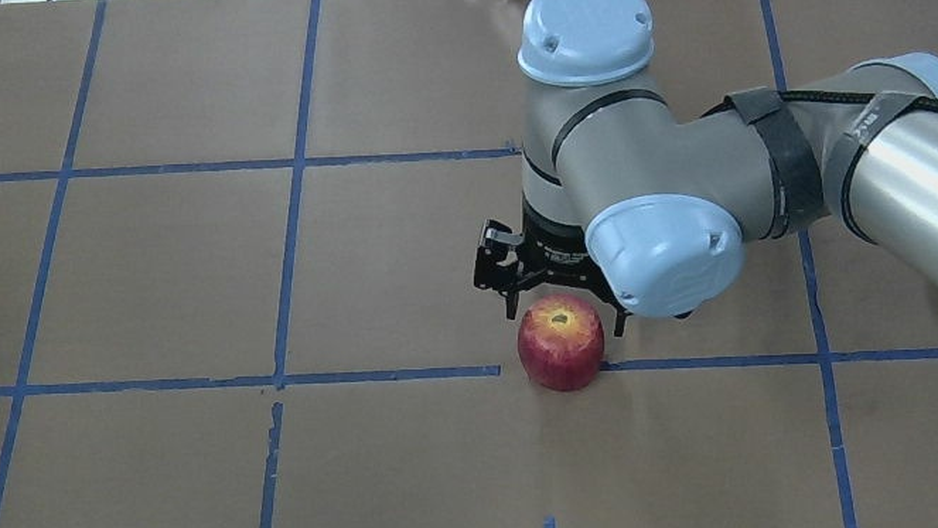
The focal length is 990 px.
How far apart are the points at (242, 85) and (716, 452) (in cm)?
62.4
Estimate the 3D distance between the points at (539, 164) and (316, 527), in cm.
37.9
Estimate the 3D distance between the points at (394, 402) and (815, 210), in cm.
44.3
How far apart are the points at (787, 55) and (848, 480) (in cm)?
45.7
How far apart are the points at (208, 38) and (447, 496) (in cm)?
59.6
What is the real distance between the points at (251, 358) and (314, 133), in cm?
25.4
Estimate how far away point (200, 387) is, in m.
0.900
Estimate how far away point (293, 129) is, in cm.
100.9
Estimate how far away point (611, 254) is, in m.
0.530
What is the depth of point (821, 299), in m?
0.900
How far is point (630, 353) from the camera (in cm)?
88.5
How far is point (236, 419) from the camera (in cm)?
88.0
